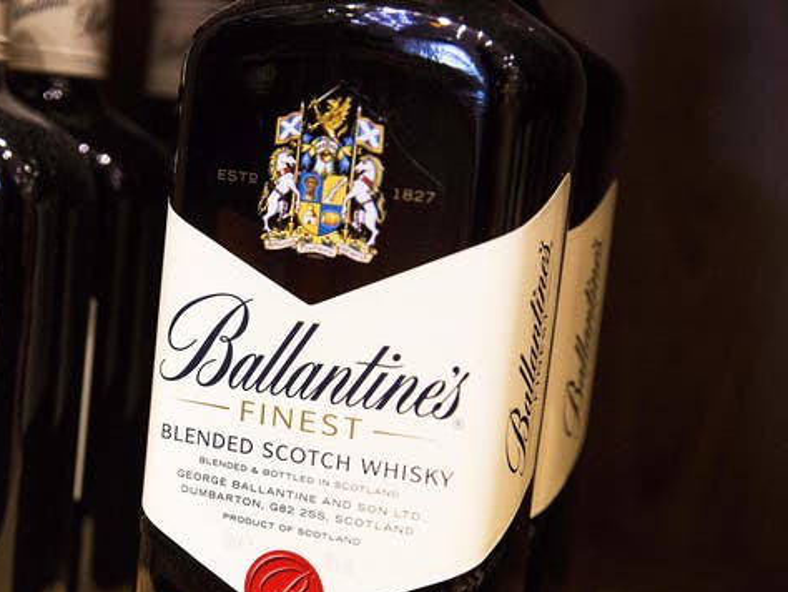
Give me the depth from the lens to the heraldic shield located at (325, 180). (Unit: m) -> 0.542 m.
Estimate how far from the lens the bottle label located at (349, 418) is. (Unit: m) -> 0.543 m.
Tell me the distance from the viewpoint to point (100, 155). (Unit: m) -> 0.636 m.
